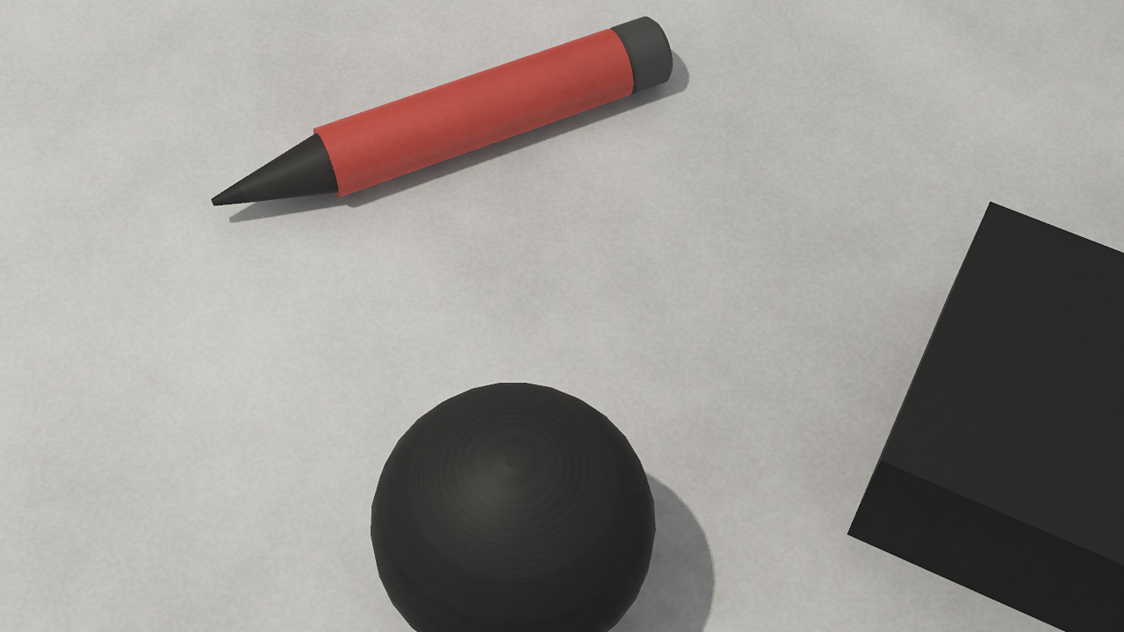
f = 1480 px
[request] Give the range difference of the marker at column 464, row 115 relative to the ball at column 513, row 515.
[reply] 7 centimeters
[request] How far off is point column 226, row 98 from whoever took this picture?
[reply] 27 centimeters
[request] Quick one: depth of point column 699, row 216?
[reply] 26 centimeters
